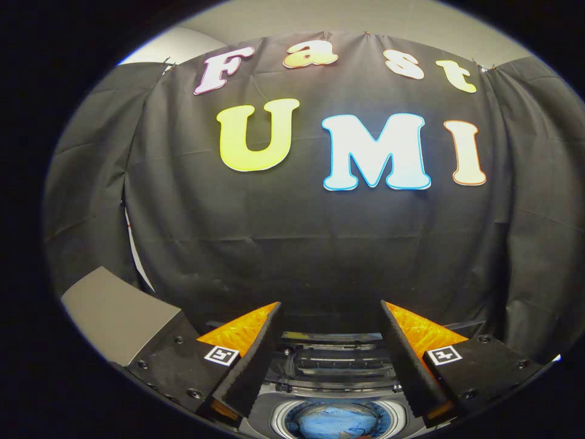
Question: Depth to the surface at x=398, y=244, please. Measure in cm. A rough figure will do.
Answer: 58 cm

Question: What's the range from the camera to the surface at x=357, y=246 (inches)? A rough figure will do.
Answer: 25 in

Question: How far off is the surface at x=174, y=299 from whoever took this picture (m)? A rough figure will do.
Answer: 0.79 m

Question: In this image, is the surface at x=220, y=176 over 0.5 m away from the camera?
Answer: Yes

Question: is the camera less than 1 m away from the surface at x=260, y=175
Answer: Yes

